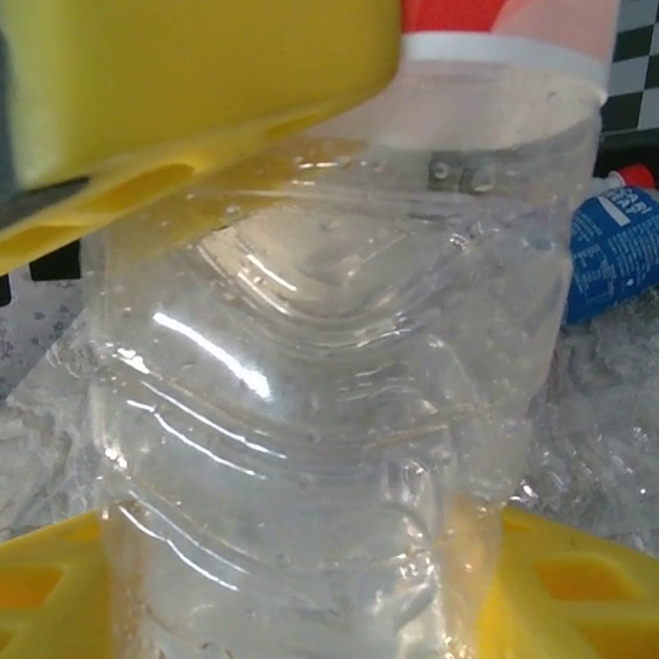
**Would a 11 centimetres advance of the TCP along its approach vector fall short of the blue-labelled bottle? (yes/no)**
Yes.

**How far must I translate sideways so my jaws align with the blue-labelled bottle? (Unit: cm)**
19.3 right

